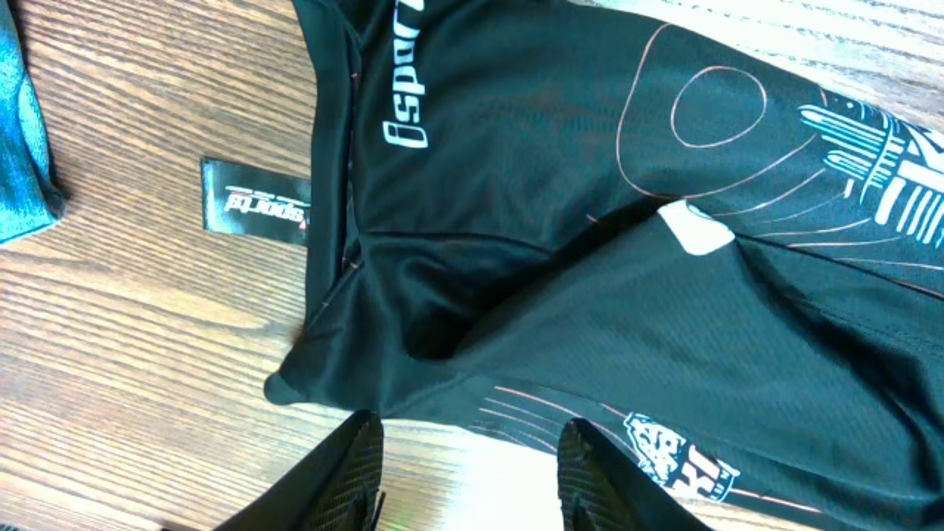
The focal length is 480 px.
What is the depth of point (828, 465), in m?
0.194
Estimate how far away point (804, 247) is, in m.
0.166
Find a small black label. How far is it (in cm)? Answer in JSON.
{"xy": [257, 199], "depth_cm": 19.0}
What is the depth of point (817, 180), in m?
0.150
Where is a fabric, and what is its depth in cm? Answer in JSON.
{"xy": [624, 230], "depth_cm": 16.8}
